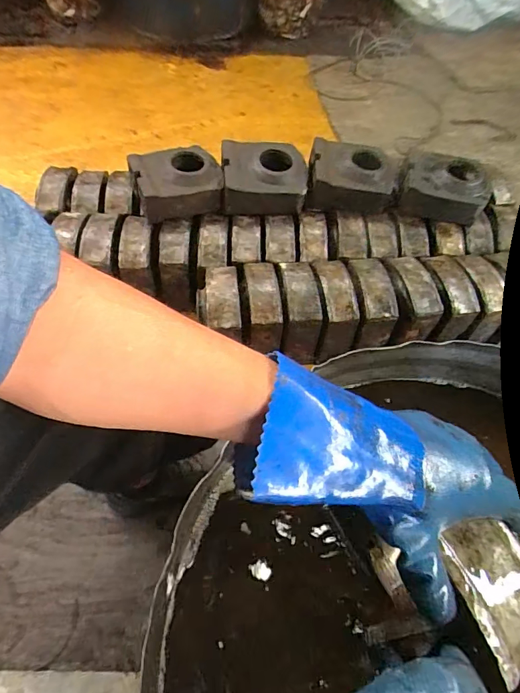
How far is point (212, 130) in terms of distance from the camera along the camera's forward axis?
157.4 cm

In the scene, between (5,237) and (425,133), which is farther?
(425,133)

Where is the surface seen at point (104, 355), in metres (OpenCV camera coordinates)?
(-0.092, 0.005, 0.258)

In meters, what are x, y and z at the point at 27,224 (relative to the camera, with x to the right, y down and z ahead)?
(-0.128, -0.067, 0.240)

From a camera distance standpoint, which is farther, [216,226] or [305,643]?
[216,226]

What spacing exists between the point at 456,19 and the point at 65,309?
2.828 metres

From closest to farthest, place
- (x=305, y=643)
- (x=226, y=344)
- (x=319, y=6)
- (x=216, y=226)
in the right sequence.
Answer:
(x=226, y=344) < (x=305, y=643) < (x=216, y=226) < (x=319, y=6)

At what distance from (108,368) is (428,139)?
1.665 metres

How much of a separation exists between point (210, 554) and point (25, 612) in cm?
42.5

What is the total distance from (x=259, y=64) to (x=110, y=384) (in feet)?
6.370

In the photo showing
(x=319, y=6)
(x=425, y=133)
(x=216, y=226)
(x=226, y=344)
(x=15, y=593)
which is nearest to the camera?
(x=226, y=344)

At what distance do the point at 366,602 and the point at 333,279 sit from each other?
1.948 ft

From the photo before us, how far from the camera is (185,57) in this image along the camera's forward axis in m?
1.809

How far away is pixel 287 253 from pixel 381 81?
1384 mm

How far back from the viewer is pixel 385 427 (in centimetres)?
29.9

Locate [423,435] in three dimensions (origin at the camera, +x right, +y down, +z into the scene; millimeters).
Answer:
(117, 64, 312)

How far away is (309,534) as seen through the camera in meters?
0.463

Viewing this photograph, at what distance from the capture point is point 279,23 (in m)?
1.949

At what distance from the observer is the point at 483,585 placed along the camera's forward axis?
318 mm

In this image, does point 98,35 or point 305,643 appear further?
point 98,35

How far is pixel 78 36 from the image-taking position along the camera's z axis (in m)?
2.024

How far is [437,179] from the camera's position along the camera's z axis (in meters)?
0.969

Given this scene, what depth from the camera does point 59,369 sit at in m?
0.256
